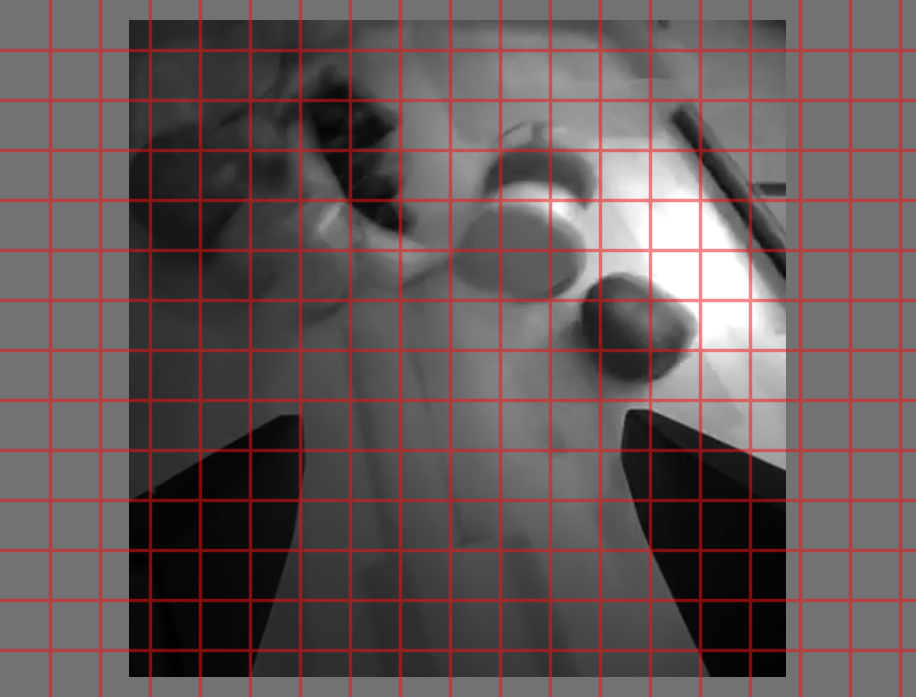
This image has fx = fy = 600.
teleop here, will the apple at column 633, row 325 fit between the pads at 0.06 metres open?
No

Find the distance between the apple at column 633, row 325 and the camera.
~0.383 metres

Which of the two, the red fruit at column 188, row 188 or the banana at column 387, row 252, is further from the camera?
The banana

